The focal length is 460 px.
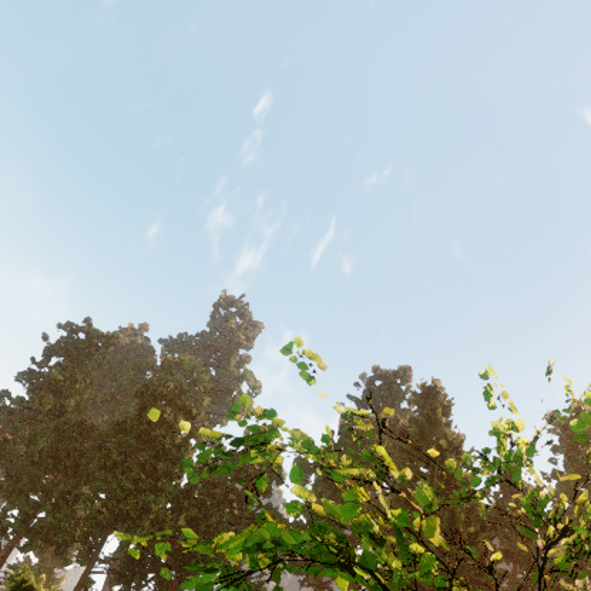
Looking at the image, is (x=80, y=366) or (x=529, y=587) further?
(x=80, y=366)

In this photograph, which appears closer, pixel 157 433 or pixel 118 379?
pixel 157 433

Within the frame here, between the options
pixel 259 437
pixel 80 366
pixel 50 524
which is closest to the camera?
pixel 259 437

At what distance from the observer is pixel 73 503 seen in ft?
113

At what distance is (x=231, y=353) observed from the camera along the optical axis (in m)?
70.5

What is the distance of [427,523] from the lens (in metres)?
5.63

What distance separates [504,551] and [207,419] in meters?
29.2

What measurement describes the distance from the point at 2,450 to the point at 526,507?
155 ft

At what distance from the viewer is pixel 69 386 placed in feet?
154

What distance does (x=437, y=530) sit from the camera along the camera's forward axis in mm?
5467

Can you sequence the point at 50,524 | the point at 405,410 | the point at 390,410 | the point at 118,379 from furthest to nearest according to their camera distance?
1. the point at 118,379
2. the point at 405,410
3. the point at 50,524
4. the point at 390,410

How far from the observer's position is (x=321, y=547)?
17.4 ft

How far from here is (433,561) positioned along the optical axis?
531cm

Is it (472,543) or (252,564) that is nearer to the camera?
(252,564)

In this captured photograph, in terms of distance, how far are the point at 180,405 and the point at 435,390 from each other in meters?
25.1

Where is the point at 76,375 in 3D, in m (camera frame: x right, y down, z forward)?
(-23.12, 8.87, 47.13)

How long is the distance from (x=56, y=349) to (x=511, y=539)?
46.8 m

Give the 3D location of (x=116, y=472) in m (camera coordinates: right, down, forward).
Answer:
(-14.71, 14.78, 35.90)

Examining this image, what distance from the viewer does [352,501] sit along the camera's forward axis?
5721 mm

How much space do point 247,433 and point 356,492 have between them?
44.8 m

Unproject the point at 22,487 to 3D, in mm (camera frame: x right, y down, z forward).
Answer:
(-22376, 16040, 35676)

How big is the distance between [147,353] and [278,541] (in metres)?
71.3

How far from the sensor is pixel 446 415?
140 feet
